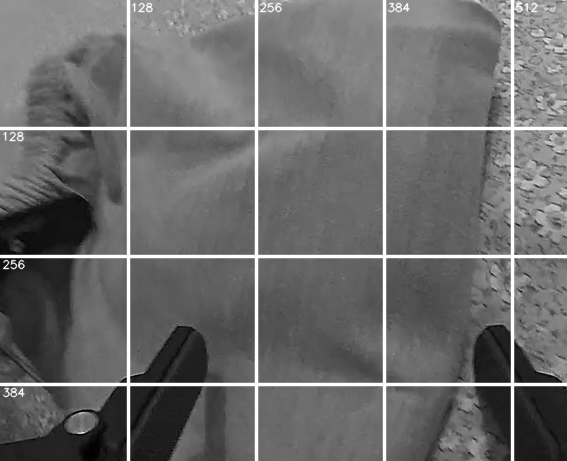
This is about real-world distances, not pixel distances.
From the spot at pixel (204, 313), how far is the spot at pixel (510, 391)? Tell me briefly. Around 0.083 m, point to point.
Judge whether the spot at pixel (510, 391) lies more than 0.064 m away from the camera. yep
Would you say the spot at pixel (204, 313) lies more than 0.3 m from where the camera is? nope
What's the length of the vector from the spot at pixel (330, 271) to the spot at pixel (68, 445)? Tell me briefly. Close to 0.071 m.
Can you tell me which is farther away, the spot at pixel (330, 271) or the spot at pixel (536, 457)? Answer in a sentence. The spot at pixel (330, 271) is further.
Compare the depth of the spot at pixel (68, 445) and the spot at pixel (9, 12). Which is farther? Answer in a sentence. The spot at pixel (9, 12) sits farther back.
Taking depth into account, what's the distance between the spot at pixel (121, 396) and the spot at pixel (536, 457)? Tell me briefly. 0.083 m
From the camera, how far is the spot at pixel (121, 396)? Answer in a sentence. It's 0.084 m away.
